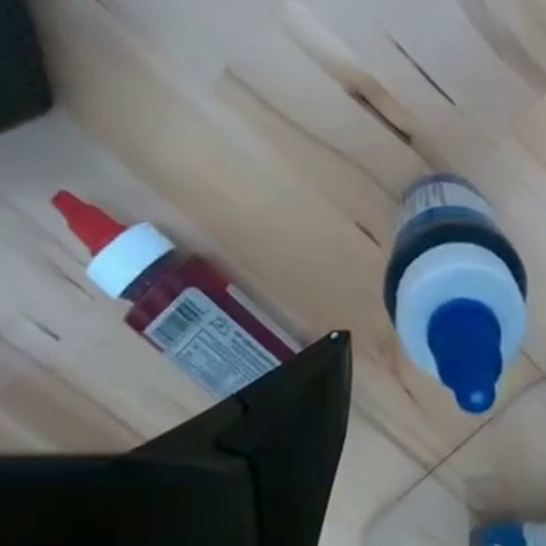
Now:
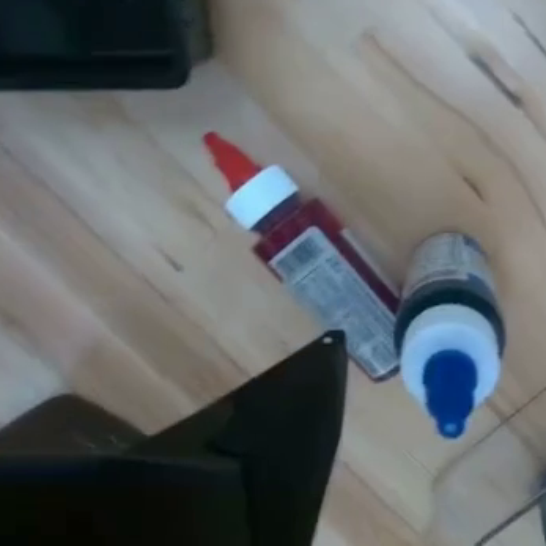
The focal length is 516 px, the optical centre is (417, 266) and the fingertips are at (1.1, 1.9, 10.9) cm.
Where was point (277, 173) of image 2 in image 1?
[147, 231]
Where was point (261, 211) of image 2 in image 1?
[130, 275]
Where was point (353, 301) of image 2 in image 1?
[245, 364]
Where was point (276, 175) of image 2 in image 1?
[146, 233]
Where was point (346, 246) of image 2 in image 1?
[234, 304]
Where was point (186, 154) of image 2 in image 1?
[44, 215]
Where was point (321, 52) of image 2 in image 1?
[181, 95]
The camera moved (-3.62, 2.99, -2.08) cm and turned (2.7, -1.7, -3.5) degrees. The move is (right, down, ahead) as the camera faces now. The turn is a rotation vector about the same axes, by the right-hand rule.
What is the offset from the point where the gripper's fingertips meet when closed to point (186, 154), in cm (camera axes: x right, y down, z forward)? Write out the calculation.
In image 1: (44, 215)
Lens distortion: small
Corrected for the turn = (44, 215) rotated by (-2.7, 1.7, 3.5) degrees = (71, 219)
Shift in x = 71 - 186 = -115 px
Pixels from centre = 71 - 417 = -346 px
Depth = (focal length × move right - pixels from centre × move ahead) / shift = (516 × (-3.62) - (-346) × (-2.08)) / (-115) = (-1867.92 - 719.68) / (-115) = -2587.6 / (-115) = 22.5 cm
Right of the camera = (x - centre x) × depth / focal length = (186 - 417) × 22.5 / 516 = -10.1 cm
Down from the camera = (y - centre y) × depth / focal length = (154 - 266) × 22.5 / 516 = -4.9 cm
Offset = (right, down, depth) - fingertips = (-10.1, -4.9, 22.5) - (1.1, 1.9, 10.9) = (-11.2, -6.8, 11.6) cm
Between the fingers? no
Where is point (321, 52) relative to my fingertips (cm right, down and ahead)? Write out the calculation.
In image 1: (181, 95)
Lens distortion: small
Corrected for the turn = (181, 95) rotated by (-2.7, 1.7, 3.5) degrees = (212, 110)
Shift in x = 212 - 321 = -109 px
Pixels from centre = 212 - 417 = -205 px
Depth = (focal length × move right - pixels from centre × move ahead) / shift = (516 × (-3.62) - (-205) × (-2.08)) / (-109) = (-1867.92 - 426.4) / (-109) = -2294.32 / (-109) = 21.0 cm
Right of the camera = (x - centre x) × depth / focal length = (321 - 417) × 21.0 / 516 = -3.9 cm
Down from the camera = (y - centre y) × depth / focal length = (52 - 266) × 21.0 / 516 = -8.7 cm
Offset = (right, down, depth) - fingertips = (-3.9, -8.7, 21.0) - (1.1, 1.9, 10.9) = (-5.0, -10.6, 10.1) cm
Between the fingers? no
